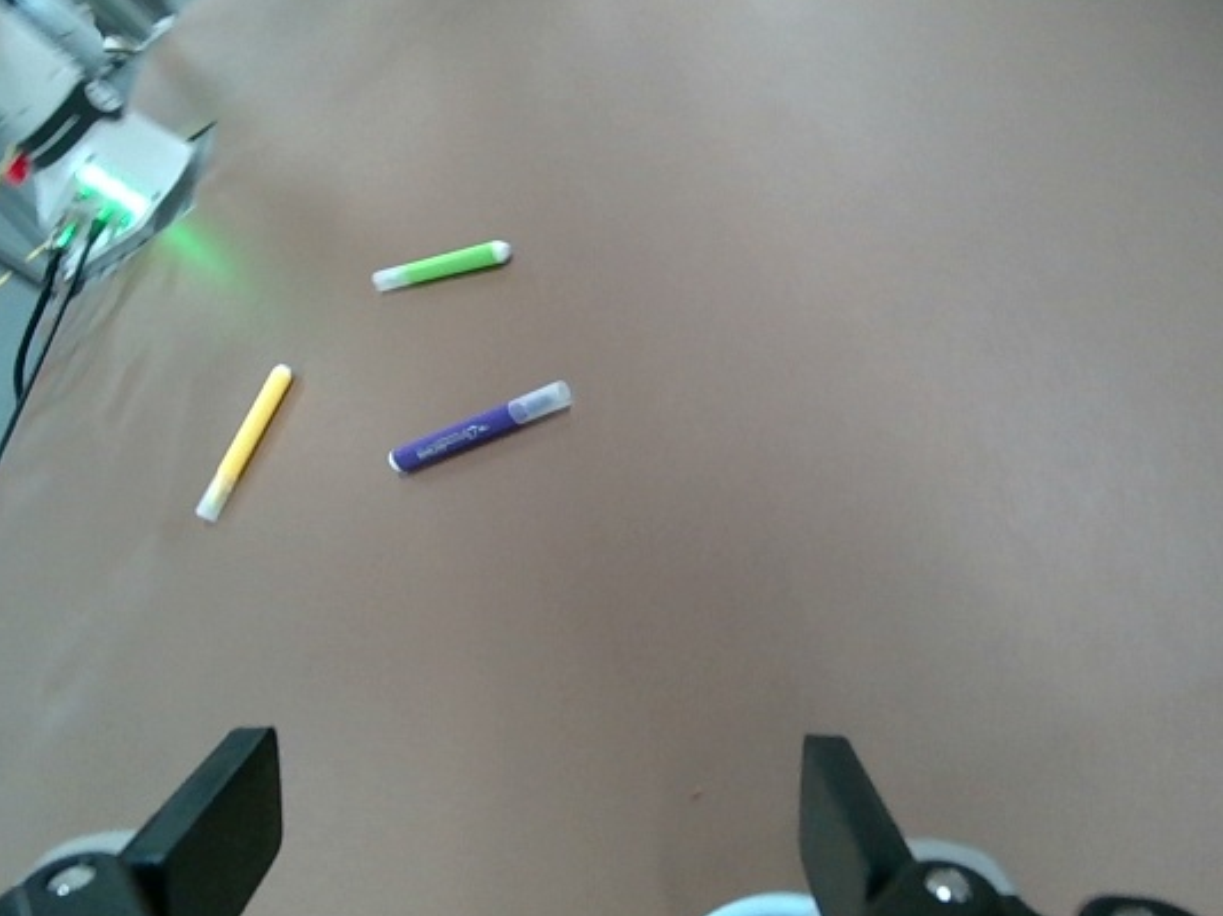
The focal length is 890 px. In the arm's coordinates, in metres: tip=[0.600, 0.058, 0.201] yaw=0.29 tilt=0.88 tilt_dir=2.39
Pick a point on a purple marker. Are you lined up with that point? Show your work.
Purple marker: at (498, 422)
Spot straight below the gripper: (884, 887)
Error right in the image ≈ -0.181 m
Error up in the image ≈ 0.266 m
Image right, in the arm's axes = (cos(yaw), sin(yaw)) = (cos(0.29), sin(0.29)) = (0.958, 0.286)
Image up, in the arm's axes = (-sin(yaw), cos(yaw)) = (-0.286, 0.958)
Move = error right · image right + error up · image up = -0.181 · (0.958, 0.286) + 0.266 · (-0.286, 0.958) = (-0.249, 0.203) m
Target = tip + move = (0.600, 0.058) + (-0.249, 0.203) = (0.351, 0.261) m
Length of the move = √((-0.249)² + 0.203²) = 0.321 m
Lined up (within 0.02 m)? 0.321 ≥ 0.02, so no
